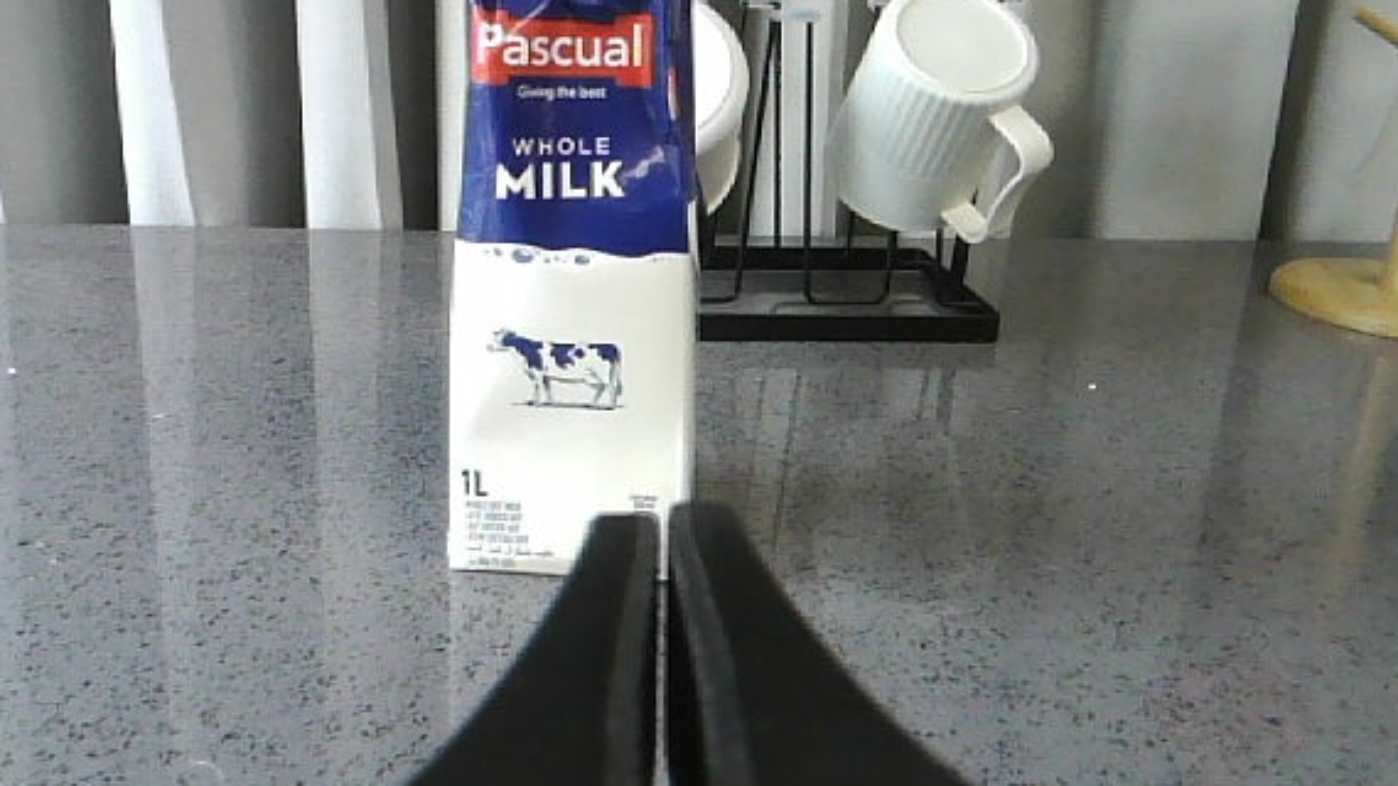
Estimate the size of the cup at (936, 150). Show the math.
Real span ≈ 11.4 cm
Opposite edges: (902, 230), (1001, 5)
Apparent span = √((1001 - 902)² + (230 - 5)²) = 246 px
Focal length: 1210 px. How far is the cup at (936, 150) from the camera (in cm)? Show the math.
Depth = focal length × real span / apparent span = 1210 × 11.4 / 246 = 56.1 cm
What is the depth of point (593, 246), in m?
0.332
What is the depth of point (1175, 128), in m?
0.785
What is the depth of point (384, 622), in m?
0.349
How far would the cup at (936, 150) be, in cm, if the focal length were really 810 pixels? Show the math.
Depth = focal length × real span / apparent span = 810 × 11.4 / 246 = 37.5 cm
